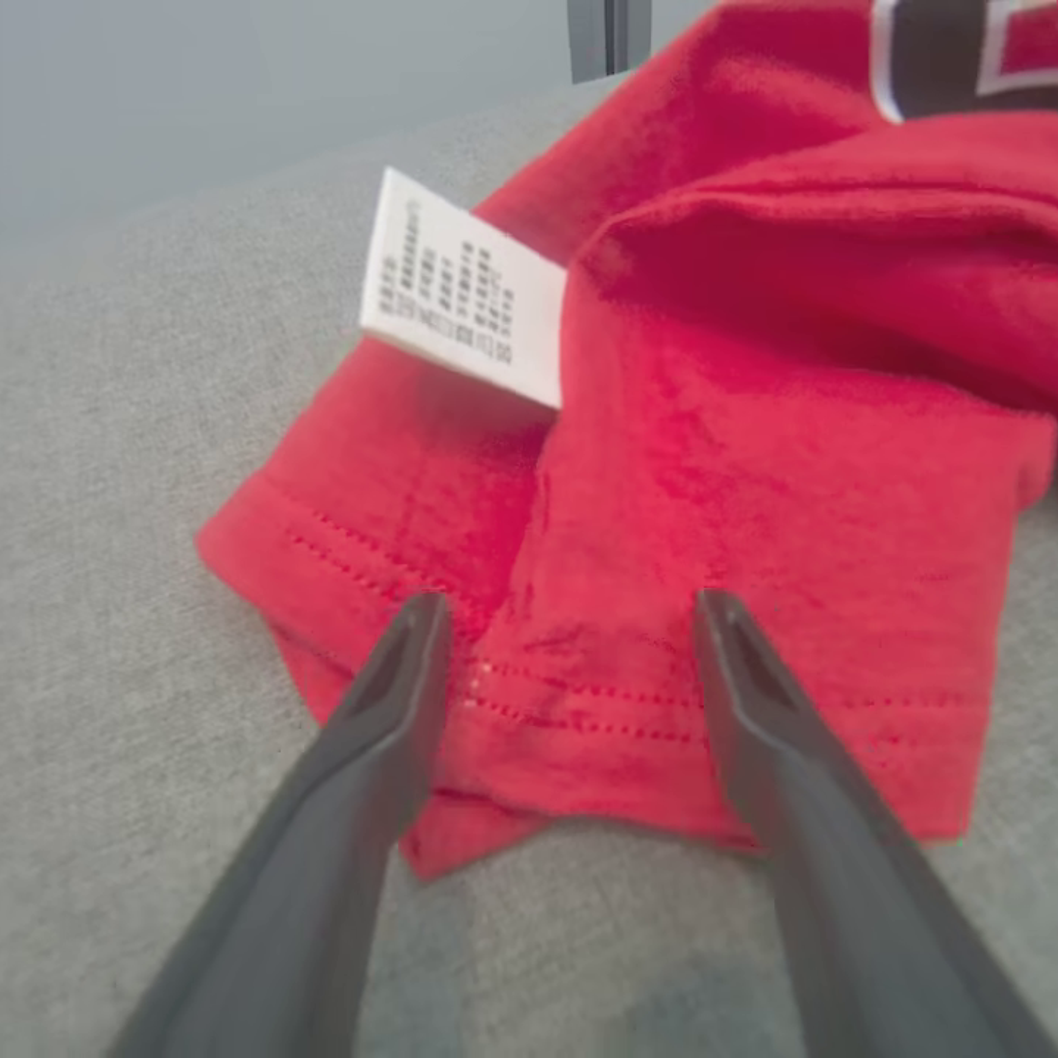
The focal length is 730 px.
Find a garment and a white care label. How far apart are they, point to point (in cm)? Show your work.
Garment: pixel (916, 296), depth: about 10.4 cm
White care label: pixel (459, 303), depth: about 9.8 cm
Offset across the image: about 6.5 cm
Depth offset = 10.4 - 9.8 = 0.6 cm
Total distance = sqrt(offset across the image^2 + depth offset^2) = sqrt(6.5^2 + 0.6^2) = 6.5 cm
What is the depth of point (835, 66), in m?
0.109
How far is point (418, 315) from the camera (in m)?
0.093
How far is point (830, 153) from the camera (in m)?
0.102
